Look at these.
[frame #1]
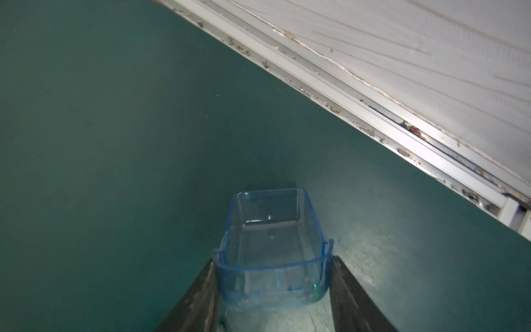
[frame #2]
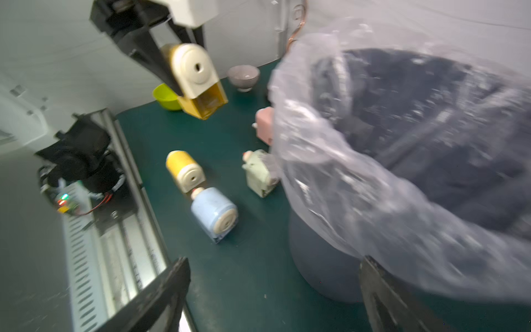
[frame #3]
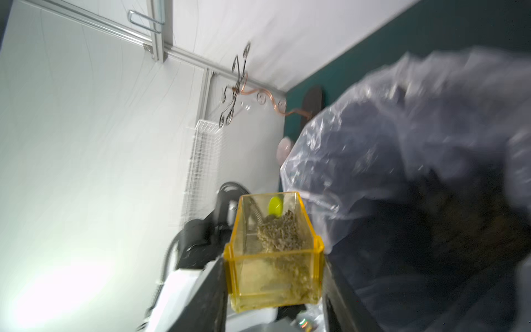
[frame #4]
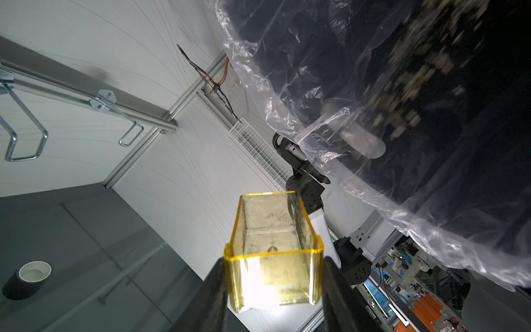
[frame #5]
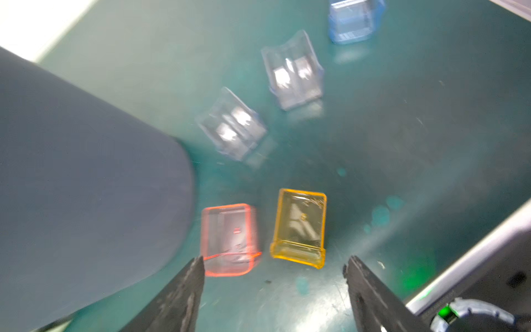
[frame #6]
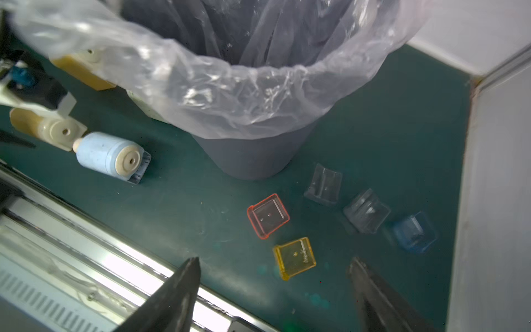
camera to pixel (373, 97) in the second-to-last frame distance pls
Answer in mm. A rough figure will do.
Around 206 millimeters
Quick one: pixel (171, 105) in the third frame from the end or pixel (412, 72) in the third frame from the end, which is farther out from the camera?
Pixel (171, 105) in the third frame from the end
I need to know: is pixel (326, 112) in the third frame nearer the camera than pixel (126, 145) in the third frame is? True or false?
True
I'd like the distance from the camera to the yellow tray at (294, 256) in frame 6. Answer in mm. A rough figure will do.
Around 334 millimeters
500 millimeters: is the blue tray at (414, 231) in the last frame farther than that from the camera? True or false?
False
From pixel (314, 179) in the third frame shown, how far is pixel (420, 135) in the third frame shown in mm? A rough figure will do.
Around 128 millimeters
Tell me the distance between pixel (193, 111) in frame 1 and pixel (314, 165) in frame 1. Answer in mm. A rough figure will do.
Around 107 millimeters
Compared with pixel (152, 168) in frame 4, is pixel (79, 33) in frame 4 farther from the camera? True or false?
False
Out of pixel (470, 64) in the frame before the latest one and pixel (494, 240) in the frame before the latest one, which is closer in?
Pixel (494, 240) in the frame before the latest one
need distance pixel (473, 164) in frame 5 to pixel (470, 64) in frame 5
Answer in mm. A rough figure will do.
Around 97 millimeters
